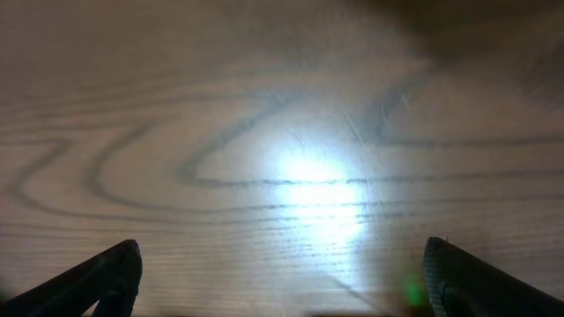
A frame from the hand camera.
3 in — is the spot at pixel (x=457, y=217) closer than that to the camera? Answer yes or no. No.
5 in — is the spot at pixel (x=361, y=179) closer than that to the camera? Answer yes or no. No.
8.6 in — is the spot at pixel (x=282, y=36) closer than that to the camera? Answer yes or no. Yes.
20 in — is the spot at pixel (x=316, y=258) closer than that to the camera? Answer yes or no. Yes.
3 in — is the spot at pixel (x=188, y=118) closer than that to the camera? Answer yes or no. No.
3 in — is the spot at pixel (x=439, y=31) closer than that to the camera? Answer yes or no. No.
